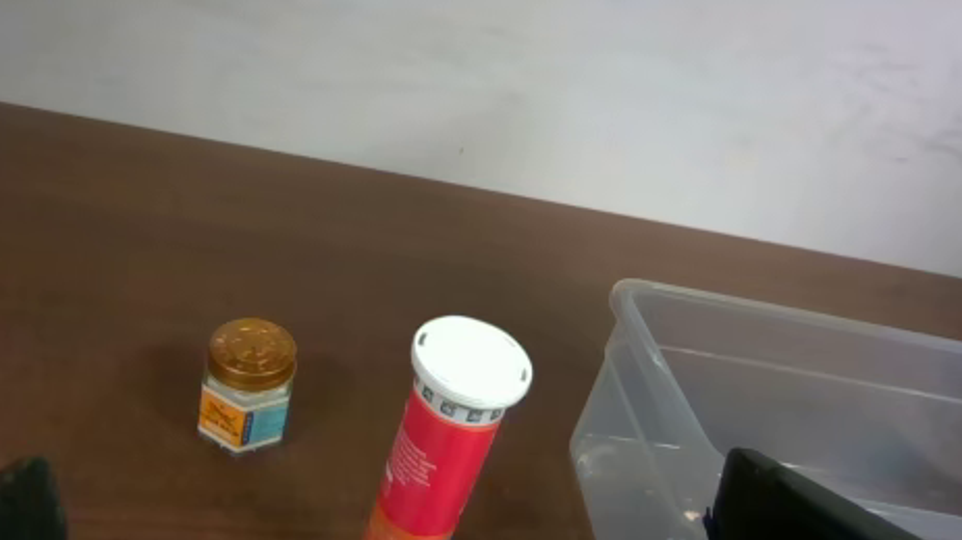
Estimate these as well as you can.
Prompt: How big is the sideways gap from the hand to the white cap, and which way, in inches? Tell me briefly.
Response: About 0.8 in right, I think.

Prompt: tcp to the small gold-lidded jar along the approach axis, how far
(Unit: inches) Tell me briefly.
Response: 7.1 in or so.

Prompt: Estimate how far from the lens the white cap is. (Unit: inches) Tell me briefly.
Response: About 7.1 in from the camera.

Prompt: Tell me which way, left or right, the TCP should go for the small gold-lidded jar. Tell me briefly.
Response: Confirmed: left.

